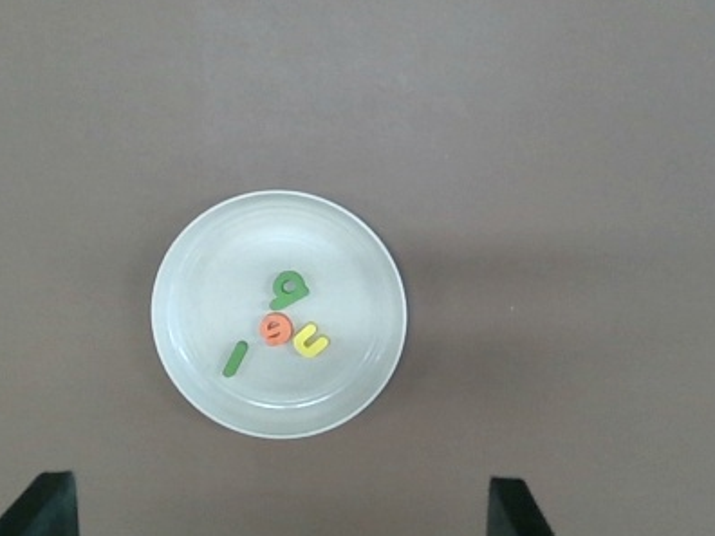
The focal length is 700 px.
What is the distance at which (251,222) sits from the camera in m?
0.55

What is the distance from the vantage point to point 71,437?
0.59 m

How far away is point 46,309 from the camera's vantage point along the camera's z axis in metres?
0.57

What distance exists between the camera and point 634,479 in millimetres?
588

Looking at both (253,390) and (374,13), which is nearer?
(374,13)

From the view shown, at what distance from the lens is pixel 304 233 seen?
1.806 ft

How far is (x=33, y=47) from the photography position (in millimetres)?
529

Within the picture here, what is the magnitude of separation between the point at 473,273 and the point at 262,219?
17.2cm

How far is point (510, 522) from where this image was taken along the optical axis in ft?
0.43

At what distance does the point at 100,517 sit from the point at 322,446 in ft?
0.66

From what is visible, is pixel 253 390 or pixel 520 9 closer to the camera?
pixel 520 9

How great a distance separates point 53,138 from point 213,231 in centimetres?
14.9

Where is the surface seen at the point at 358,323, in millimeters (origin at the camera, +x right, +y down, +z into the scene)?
(0, 44, 563)

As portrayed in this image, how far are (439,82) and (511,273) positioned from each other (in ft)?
0.53

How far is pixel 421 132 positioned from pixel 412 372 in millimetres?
193

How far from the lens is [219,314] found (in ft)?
1.85

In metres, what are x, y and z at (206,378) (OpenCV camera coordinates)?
(-0.123, 0.089, 0.567)

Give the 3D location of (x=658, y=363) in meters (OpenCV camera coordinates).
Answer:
(0.241, 0.077, 0.572)

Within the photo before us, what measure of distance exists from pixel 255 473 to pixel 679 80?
46.2cm

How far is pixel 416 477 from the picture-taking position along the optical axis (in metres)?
0.59

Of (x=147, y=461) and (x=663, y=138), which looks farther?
(x=147, y=461)
